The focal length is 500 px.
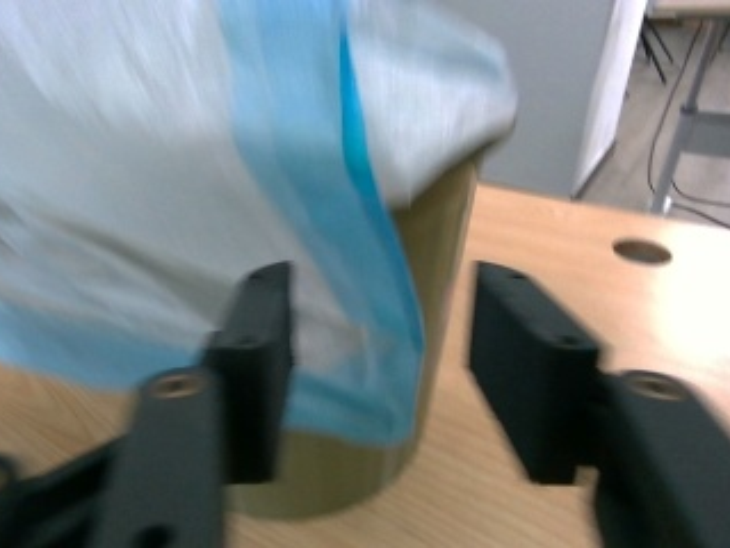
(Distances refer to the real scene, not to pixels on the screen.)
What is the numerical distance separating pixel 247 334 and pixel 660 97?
3761 mm

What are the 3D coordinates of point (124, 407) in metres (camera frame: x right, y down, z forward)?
(-0.161, 0.089, 0.323)

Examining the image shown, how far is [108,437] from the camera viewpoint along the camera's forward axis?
11.94 inches

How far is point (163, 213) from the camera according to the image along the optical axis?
0.121 metres

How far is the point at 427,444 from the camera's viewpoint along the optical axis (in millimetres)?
298

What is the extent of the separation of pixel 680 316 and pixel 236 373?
420 millimetres

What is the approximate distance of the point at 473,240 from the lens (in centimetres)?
50.3

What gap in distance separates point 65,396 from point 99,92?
0.295m

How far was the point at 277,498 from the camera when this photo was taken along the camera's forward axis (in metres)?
0.245

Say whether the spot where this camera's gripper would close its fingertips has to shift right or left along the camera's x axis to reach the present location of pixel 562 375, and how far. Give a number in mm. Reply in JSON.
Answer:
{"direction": "right", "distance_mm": 27}

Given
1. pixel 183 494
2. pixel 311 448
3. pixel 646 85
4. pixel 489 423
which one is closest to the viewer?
pixel 183 494

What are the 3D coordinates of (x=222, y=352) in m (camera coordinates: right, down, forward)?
(-0.020, 0.011, 0.069)

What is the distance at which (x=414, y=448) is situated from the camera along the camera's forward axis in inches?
11.28

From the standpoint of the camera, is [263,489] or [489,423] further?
[489,423]

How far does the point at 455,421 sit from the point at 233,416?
261mm

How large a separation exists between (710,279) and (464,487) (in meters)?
0.313

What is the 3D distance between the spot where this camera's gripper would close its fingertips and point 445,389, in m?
0.239

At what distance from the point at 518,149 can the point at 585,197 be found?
0.353m

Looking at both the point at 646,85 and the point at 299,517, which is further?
the point at 646,85

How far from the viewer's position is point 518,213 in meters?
0.553

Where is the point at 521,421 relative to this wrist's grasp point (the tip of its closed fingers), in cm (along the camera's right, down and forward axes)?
(2.3, 1.8, -2.8)

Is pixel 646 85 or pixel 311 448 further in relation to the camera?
pixel 646 85

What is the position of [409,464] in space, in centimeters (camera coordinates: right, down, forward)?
(2.5, 10.9, 28.6)

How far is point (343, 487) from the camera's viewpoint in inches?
9.78

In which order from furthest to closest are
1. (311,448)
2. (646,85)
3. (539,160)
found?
(646,85) → (539,160) → (311,448)

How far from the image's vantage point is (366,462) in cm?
24.5

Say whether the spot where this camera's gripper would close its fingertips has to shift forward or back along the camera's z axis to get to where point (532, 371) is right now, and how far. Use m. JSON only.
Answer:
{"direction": "back", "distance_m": 0.033}
